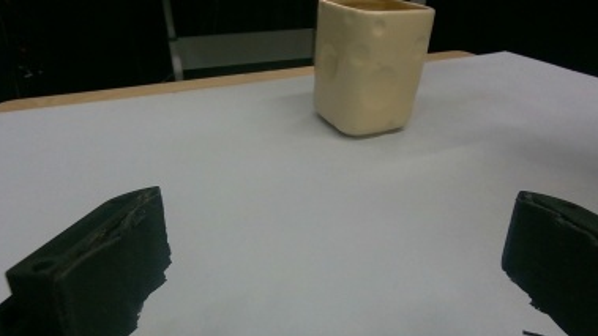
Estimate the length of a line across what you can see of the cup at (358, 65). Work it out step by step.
Actual size ≈ 9.5 cm
Edge pixels: (315, 63), (419, 70)
Size in pixels = √((419 − 315)² + (70 − 63)²) = 104 px
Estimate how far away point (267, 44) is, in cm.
176.9
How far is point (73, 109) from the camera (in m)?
0.360
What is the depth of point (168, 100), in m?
0.392
